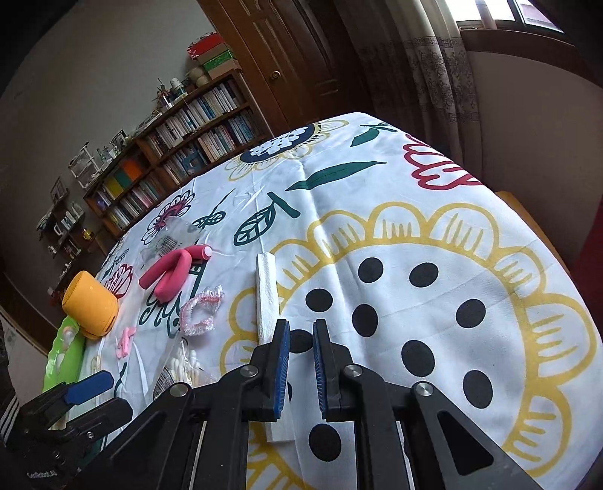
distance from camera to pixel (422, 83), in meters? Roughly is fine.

0.82m, roughly.

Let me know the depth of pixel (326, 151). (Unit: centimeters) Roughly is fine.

Around 29cm.

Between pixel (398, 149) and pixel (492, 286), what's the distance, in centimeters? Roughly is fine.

Best guess: 20cm.

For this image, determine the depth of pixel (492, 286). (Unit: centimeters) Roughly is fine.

Depth: 10cm.

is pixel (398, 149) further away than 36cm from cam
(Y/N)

N

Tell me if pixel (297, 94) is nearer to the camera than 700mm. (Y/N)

N

